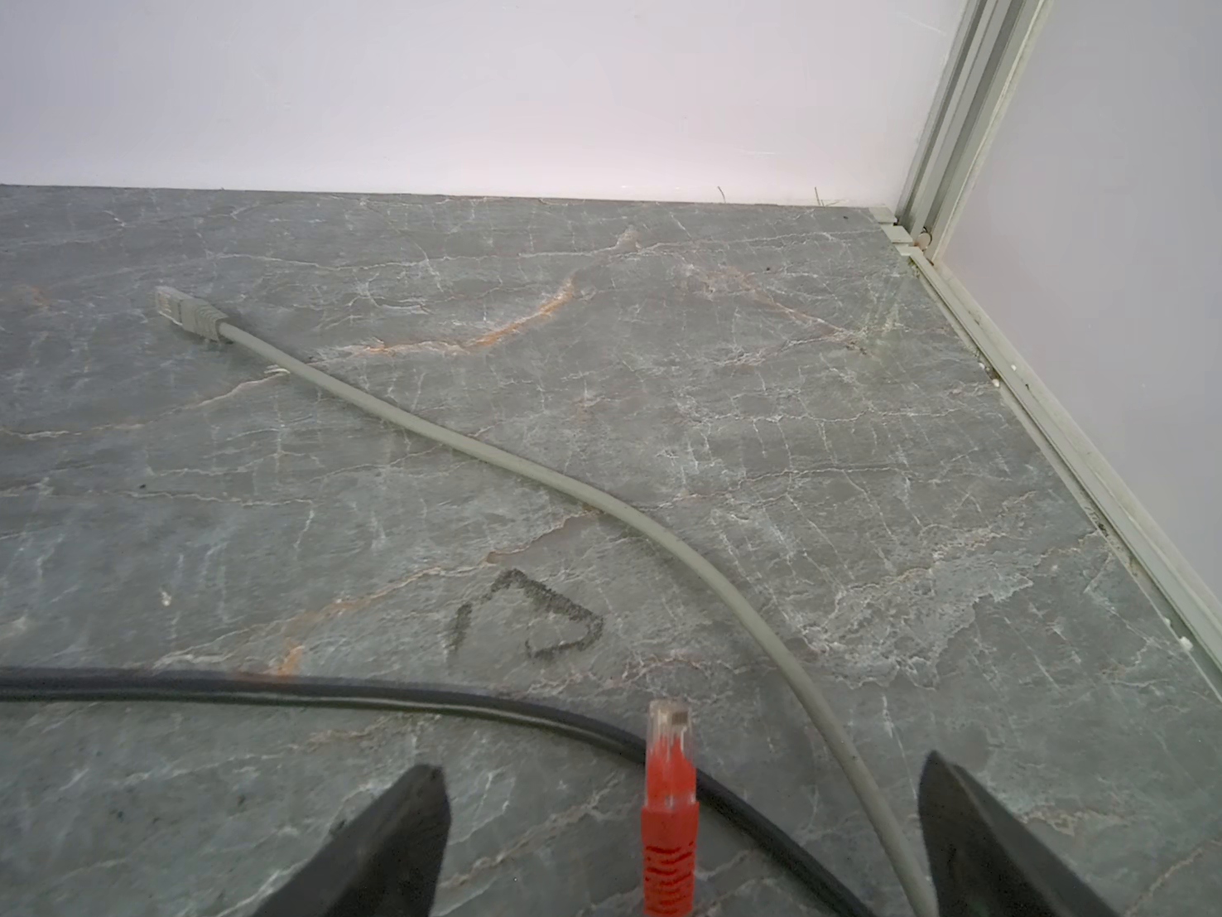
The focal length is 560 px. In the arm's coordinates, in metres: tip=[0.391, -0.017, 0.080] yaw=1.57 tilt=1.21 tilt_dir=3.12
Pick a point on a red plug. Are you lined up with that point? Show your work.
Red plug: pixel (669, 818)
Where the gripper would land if lowered vertically: (665, 857)
Error right in the image ≈ 0.000 m
Error up in the image ≈ 0.007 m
Image right, in the arm's axes = (cos(yaw), sin(yaw)) = (cos(1.57), sin(1.57)) = (0.001, 1.000)
Image up, in the arm's axes = (-sin(yaw), cos(yaw)) = (-1.000, 0.001)
Move = error right × image right + error up × image up = 0.000 × (0.001, 1.000) + 0.007 × (-1.000, 0.001) = (-0.007, 0.000) m
Goal = tip + move = (0.391, -0.017) + (-0.007, 0.000) = (0.384, -0.017) m
Length of the move = √((-0.007)² + 0.000²) = 0.007 m
Lined up (within 0.02 m)? 0.007 < 0.02, so yes
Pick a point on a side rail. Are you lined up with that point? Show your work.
Side rail: pixel (1161, 560)
Where the gripper would land if lowered vertically: (665, 857)
Error right in the image ≈ 0.206 m
Error up in the image ≈ 0.104 m
Image right, in the arm's axes = (cos(yaw), sin(yaw)) = (cos(1.57), sin(1.57)) = (0.001, 1.000)
Image up, in the arm's axes = (-sin(yaw), cos(yaw)) = (-1.000, 0.001)
Move = error right × image right + error up × image up = 0.206 × (0.001, 1.000) + 0.104 × (-1.000, 0.001) = (-0.104, 0.206) m
Goal = tip + move = (0.391, -0.017) + (-0.104, 0.206) = (0.287, 0.189) m
Length of the move = √((-0.104)² + 0.206²) = 0.231 m
Lined up (within 0.02 m)? 0.231 ≥ 0.02, so no
